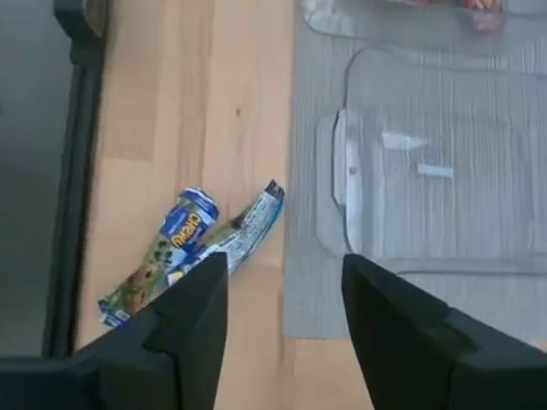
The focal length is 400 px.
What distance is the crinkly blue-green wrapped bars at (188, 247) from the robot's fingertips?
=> 259 millimeters
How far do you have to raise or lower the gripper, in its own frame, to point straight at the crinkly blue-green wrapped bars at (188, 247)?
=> down 108 millimeters
